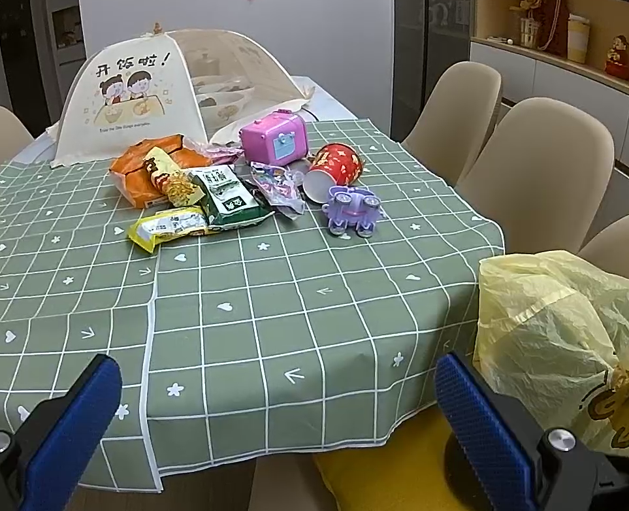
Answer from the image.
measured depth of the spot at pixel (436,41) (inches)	64.5
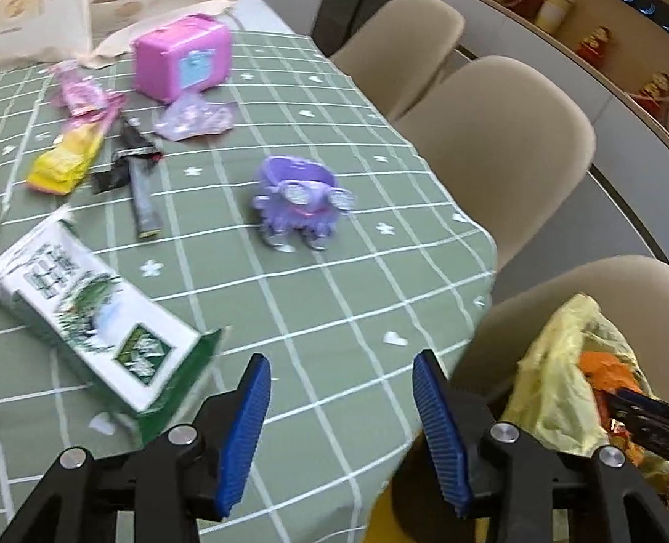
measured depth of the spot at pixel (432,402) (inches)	3.8
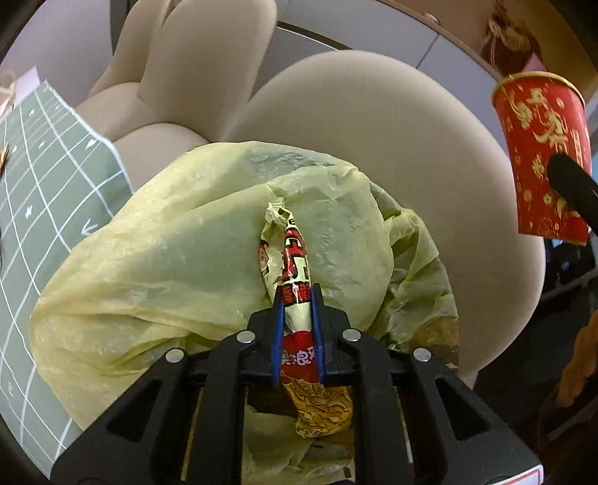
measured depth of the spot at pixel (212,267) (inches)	4.0
